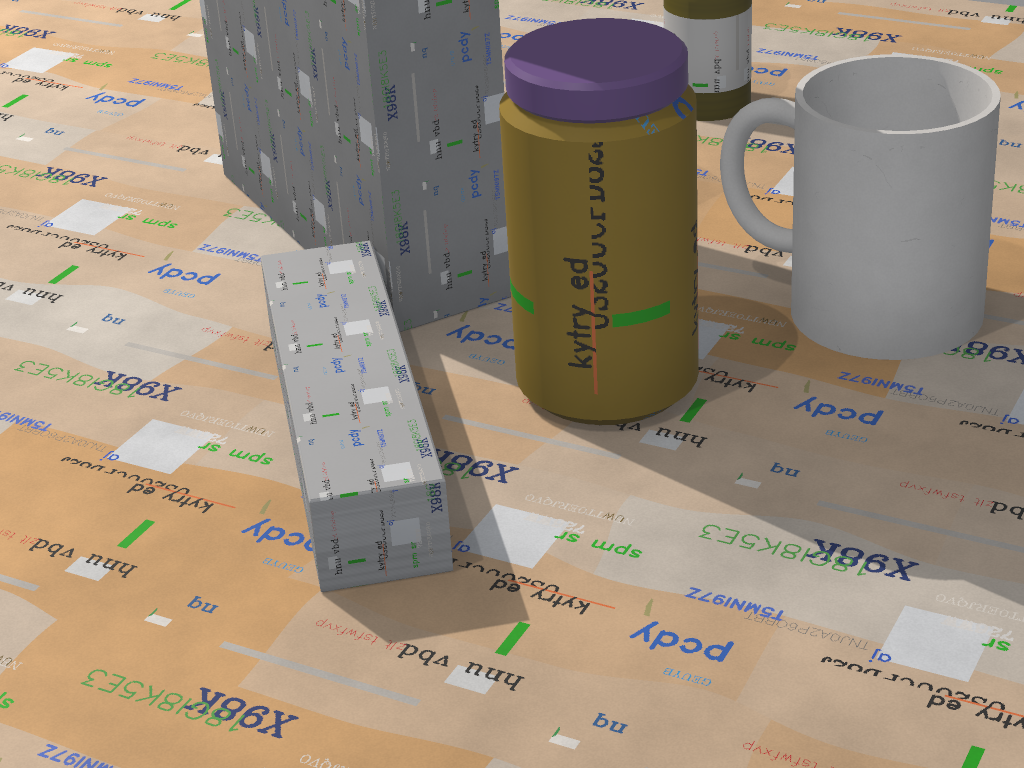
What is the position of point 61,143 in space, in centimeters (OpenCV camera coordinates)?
(-23.0, -12.3, 102.0)

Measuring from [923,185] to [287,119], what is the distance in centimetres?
28.1

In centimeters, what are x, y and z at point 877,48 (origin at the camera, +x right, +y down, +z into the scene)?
(19.5, -17.9, 106.8)

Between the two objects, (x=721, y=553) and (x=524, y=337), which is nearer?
(x=721, y=553)

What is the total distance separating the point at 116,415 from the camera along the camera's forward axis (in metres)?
0.788

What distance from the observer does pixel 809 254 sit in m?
0.791

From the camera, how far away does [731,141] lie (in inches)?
32.29

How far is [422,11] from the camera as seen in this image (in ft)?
2.528

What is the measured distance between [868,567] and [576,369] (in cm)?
13.6

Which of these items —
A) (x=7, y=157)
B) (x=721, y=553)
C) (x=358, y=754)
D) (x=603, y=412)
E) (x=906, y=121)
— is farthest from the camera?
(x=7, y=157)

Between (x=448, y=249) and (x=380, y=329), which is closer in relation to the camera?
(x=380, y=329)

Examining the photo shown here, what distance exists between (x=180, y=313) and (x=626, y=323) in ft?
0.729

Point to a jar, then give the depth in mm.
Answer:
[601, 218], 710 mm

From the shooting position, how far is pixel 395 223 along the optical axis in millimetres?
807

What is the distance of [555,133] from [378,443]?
125mm

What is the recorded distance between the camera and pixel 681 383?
0.761m

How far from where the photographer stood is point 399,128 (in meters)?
0.788

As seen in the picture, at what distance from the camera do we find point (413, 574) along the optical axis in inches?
26.93
